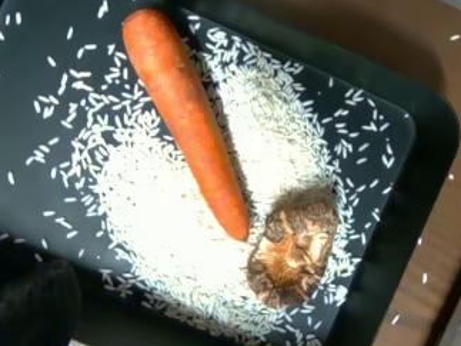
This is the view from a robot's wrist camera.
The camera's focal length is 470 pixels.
(1) What's the offset between my fingertips and the carrot at (154, 46), per axis of my own frame?
(A) right: 7.3 cm, up: 0.1 cm, forward: 16.0 cm (B) left: 7.3 cm, up: 0.1 cm, forward: 16.0 cm
Solution: B
